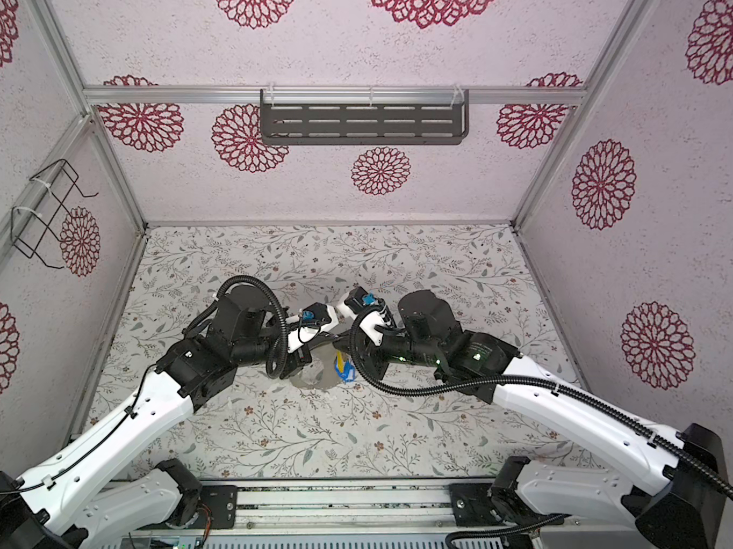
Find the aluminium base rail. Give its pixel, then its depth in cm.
(354, 508), 76.9 cm
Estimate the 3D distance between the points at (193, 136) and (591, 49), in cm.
95.5
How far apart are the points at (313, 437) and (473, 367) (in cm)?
44.5
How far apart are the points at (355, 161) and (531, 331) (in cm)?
63.8
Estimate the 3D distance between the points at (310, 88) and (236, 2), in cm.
23.1
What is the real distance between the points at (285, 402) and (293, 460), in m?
0.121
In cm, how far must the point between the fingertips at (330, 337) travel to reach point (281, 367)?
10.6
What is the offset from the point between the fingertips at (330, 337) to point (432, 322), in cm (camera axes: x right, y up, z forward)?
13.3, 5.0, -15.7
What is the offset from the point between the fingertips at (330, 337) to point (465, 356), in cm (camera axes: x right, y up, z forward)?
17.6, 0.6, -16.2
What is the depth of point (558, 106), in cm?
99.3
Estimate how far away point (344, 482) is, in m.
0.791
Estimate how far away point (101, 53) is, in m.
0.888
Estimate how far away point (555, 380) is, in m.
0.492
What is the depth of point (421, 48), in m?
0.886
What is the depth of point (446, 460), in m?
0.814
